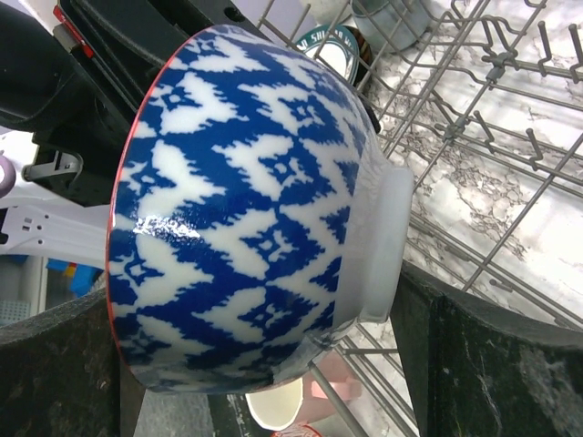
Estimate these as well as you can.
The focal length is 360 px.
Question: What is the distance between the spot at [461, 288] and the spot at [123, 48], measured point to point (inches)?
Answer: 14.4 in

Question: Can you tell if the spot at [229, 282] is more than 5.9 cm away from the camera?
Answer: yep

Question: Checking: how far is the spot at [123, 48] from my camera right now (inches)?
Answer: 5.8 in

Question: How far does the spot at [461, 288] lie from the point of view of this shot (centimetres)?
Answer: 37.5 cm

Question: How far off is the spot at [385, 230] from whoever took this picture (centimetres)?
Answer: 10.1 cm

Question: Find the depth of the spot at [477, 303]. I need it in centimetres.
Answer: 9.4 cm

